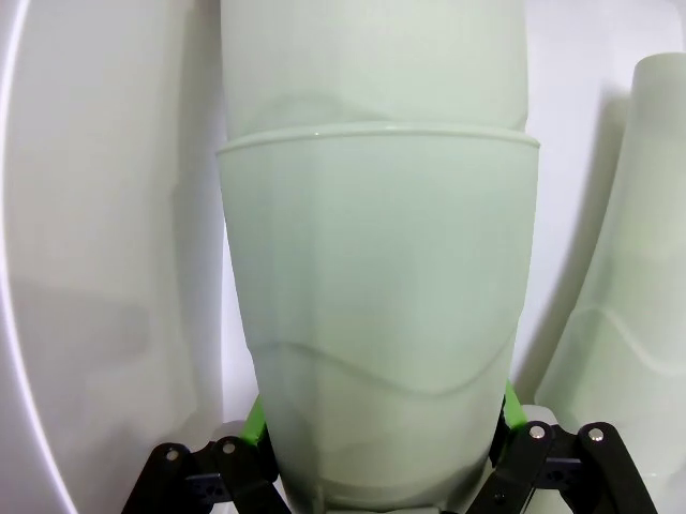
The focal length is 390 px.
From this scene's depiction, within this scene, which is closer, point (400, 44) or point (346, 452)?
point (400, 44)

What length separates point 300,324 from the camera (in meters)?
0.069

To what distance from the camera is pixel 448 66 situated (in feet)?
0.180

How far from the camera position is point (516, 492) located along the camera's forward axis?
0.229 ft

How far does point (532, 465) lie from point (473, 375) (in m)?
0.030

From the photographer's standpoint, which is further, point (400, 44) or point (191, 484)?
point (191, 484)

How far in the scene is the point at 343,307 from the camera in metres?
0.066

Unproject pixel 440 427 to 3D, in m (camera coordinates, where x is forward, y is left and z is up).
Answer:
(0.077, -0.020, -0.035)

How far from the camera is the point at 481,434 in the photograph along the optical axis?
86mm

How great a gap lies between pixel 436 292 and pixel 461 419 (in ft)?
0.110

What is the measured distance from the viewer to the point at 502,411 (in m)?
0.103

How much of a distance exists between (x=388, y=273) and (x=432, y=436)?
0.040 meters

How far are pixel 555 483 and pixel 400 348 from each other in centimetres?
6.8

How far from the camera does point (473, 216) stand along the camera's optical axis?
6.2 centimetres

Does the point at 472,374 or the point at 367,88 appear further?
the point at 472,374

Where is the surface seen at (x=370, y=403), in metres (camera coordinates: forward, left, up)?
(0.073, -0.005, -0.027)

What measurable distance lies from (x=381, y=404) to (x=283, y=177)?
0.046 meters

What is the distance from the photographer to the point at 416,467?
8.0 cm

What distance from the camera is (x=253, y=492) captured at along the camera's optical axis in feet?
0.259

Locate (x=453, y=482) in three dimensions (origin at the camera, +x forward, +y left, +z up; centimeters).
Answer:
(8.7, -2.8, -5.6)
